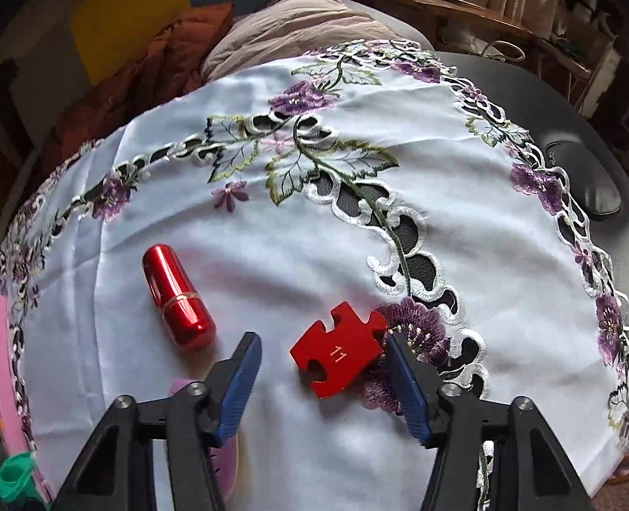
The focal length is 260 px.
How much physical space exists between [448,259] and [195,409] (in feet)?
0.477

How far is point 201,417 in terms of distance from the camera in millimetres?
61

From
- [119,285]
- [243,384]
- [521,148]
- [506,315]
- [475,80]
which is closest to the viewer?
[243,384]

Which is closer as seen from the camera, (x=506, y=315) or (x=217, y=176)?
(x=506, y=315)

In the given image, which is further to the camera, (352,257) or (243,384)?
(352,257)

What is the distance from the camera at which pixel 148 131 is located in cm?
23.3

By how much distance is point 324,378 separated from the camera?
0.113 meters

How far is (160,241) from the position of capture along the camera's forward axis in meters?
0.169

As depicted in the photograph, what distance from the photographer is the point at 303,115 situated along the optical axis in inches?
8.13

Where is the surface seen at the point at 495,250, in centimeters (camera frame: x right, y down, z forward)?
(11.5, -0.4, 14.0)

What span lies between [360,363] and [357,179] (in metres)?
0.118

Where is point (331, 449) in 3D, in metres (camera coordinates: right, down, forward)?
(0.008, 0.095, 0.105)

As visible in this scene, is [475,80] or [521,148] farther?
[475,80]

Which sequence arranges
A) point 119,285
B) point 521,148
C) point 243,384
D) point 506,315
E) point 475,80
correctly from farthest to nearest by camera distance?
point 475,80 > point 521,148 > point 119,285 > point 506,315 > point 243,384

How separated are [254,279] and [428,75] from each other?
11.24 inches

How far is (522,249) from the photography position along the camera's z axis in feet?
0.450

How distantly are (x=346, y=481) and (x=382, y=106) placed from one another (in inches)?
10.78

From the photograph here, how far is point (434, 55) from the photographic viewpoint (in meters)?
0.255

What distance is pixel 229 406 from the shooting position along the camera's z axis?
6.9 centimetres

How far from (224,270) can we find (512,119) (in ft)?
1.023

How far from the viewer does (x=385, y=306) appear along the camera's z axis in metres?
0.133

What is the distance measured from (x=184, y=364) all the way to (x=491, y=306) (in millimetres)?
182

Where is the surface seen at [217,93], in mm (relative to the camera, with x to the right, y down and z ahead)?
(-111, -185, 245)
